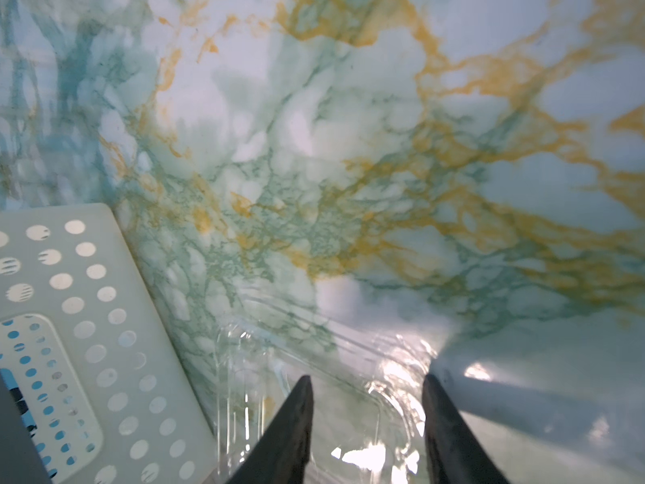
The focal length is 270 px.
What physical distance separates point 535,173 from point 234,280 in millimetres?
130

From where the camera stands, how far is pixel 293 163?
10.3 cm

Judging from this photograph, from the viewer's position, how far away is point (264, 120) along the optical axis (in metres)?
0.11

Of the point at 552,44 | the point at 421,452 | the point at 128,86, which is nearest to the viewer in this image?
the point at 552,44

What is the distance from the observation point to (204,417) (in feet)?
0.64

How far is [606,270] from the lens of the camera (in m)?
0.06

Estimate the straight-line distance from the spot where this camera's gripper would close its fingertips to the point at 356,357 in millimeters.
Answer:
14

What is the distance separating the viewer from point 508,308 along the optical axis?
2.80 inches

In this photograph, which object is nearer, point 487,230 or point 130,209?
point 487,230

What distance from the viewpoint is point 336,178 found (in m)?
0.09

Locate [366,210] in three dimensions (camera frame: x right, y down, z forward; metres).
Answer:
(0.016, -0.010, 0.090)

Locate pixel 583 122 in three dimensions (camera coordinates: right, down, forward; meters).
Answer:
(0.059, -0.025, 0.054)

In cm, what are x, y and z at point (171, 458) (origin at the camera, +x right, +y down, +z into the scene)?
(-8.8, 12.0, 17.4)

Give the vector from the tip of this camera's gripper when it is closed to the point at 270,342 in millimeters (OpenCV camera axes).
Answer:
(-37, -4, 42)

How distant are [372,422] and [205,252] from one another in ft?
0.36

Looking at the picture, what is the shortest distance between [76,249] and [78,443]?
0.311 ft

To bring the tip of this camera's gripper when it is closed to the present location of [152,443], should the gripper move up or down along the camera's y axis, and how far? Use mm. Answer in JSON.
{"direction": "down", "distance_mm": 58}

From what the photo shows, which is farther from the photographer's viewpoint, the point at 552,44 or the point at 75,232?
the point at 75,232

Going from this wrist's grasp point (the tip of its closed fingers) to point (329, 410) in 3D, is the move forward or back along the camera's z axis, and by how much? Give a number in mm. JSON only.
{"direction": "forward", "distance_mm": 29}

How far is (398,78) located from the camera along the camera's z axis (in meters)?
0.07

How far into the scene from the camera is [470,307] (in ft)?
0.25

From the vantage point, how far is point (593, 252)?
57 mm

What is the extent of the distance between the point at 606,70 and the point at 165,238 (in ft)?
0.64

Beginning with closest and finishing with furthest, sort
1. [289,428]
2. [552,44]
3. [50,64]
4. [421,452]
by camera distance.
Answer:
[552,44] < [289,428] < [421,452] < [50,64]

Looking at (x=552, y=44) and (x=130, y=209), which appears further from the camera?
(x=130, y=209)

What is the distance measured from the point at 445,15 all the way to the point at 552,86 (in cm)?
3.1
